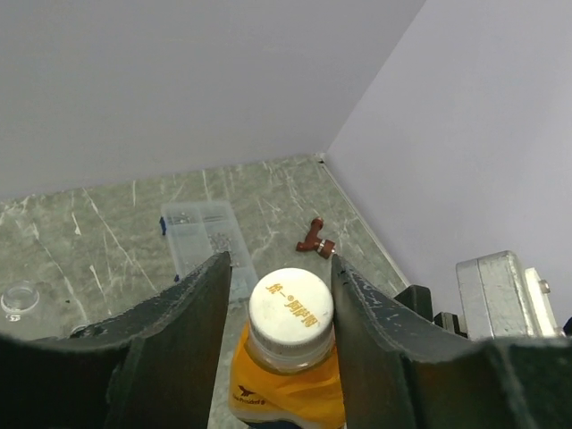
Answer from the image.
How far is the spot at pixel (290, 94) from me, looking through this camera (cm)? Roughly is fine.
approximately 81 cm

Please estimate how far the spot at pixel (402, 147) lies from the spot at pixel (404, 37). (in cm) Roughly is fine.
approximately 23 cm

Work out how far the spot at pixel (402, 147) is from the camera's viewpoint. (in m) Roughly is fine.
approximately 0.89 m

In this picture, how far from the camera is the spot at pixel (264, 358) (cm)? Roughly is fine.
approximately 13 cm

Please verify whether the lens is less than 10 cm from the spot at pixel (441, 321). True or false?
false

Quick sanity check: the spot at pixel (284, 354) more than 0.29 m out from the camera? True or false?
false

